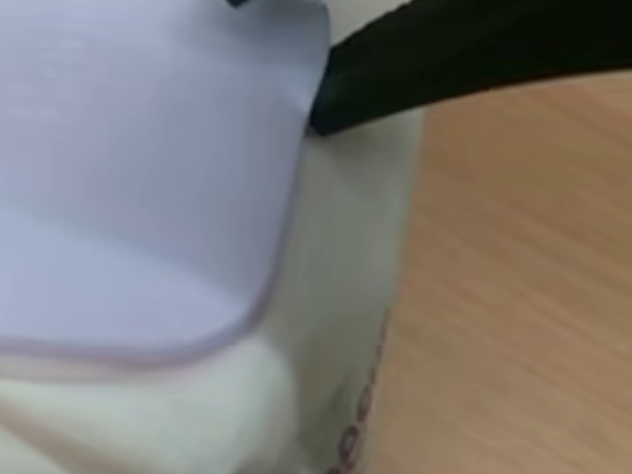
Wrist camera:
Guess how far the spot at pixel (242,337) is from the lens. 11.7 centimetres
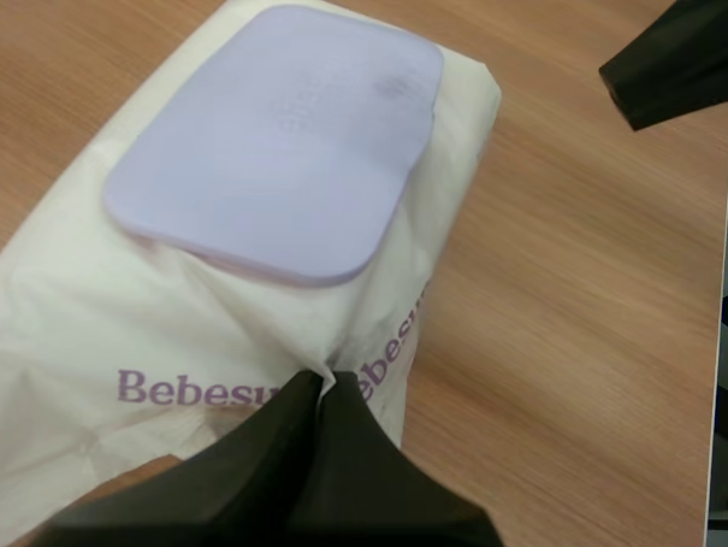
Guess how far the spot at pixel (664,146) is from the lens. 30.4 centimetres
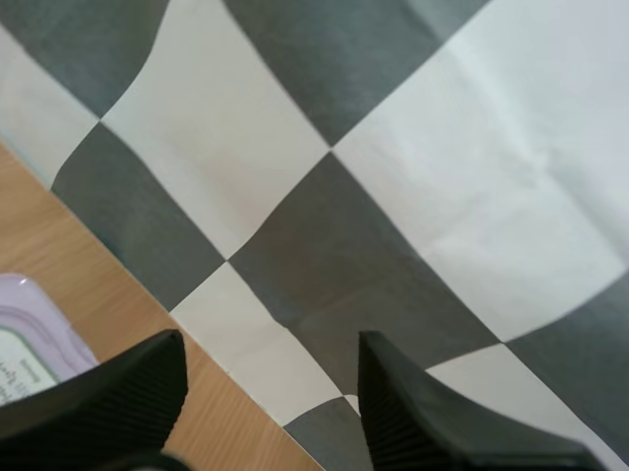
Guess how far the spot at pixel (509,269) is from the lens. 20.9 centimetres
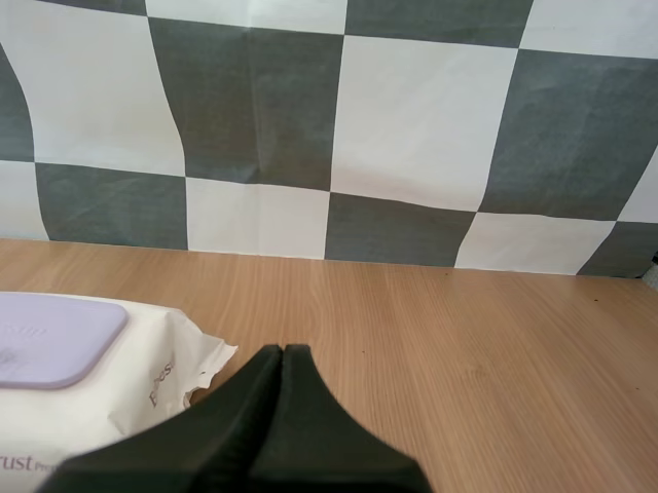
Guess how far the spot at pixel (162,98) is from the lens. 35.6 centimetres
